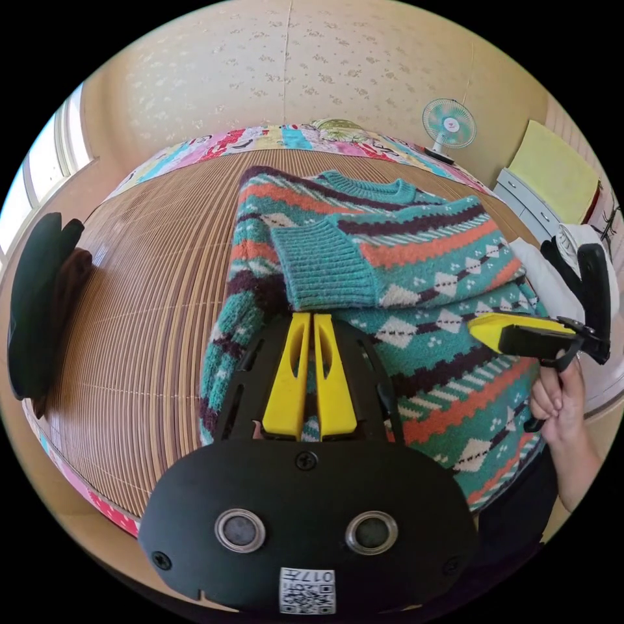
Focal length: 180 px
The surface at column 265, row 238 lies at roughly 0.21 meters from the camera.
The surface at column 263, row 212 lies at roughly 0.22 meters from the camera.
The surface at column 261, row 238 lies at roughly 0.20 meters from the camera.
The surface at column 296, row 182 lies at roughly 0.26 meters from the camera.
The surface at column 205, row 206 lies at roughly 0.31 meters from the camera.
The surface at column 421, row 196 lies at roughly 0.37 meters from the camera.
